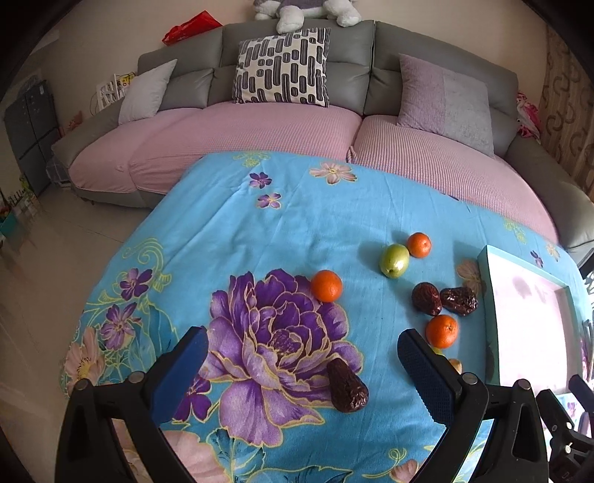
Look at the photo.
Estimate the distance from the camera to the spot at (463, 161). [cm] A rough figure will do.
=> 48
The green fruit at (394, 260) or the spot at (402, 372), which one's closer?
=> spot at (402, 372)
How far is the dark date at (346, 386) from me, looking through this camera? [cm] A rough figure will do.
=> 17
